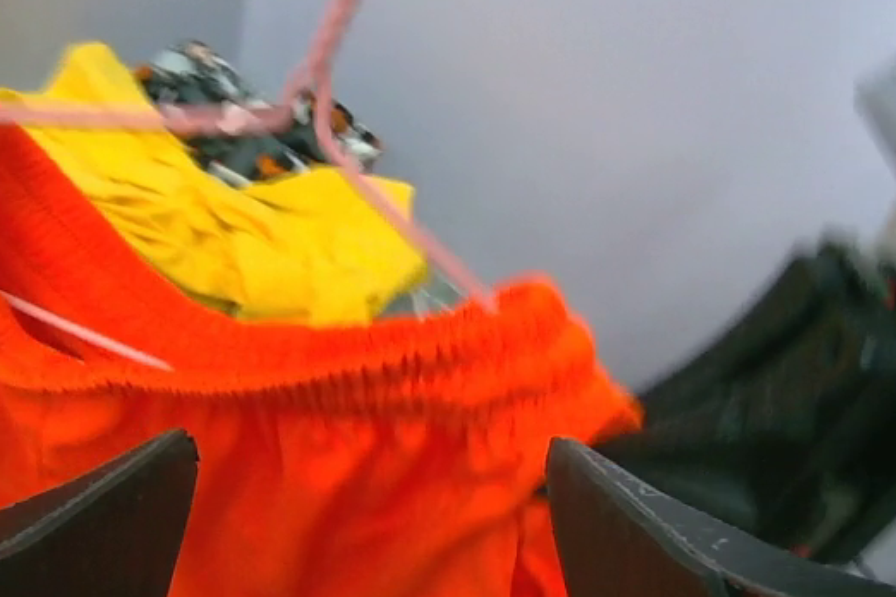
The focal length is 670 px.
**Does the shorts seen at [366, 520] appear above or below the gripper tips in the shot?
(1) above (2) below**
(2) below

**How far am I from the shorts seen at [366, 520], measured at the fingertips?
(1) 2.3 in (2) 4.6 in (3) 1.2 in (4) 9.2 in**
(2) 4.6 in

